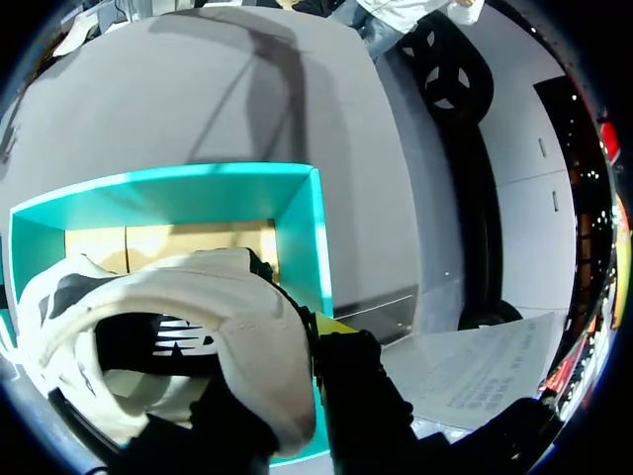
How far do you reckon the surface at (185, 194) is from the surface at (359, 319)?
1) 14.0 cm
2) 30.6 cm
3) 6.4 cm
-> 2
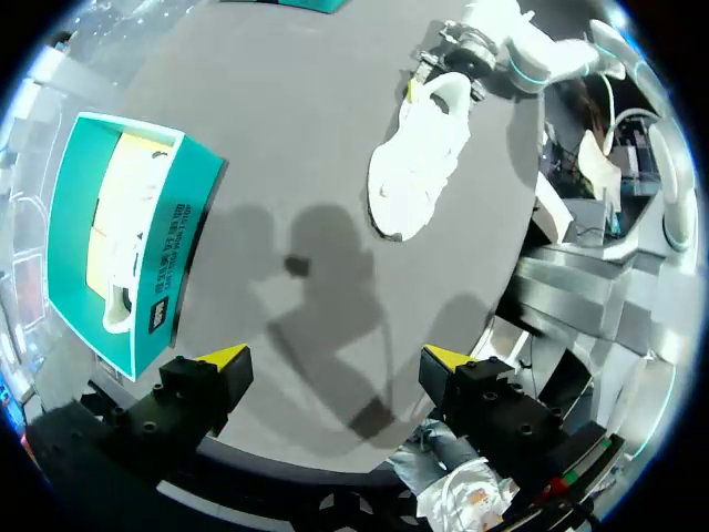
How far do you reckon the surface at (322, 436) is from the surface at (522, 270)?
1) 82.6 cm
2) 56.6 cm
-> 1
